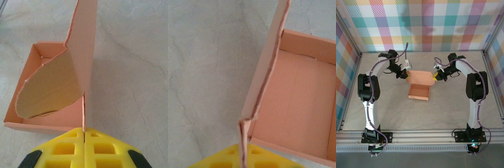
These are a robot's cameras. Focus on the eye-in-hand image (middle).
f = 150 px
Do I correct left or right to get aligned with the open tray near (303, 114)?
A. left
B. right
B

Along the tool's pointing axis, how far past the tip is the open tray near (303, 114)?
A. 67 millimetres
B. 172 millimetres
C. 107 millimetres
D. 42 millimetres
C

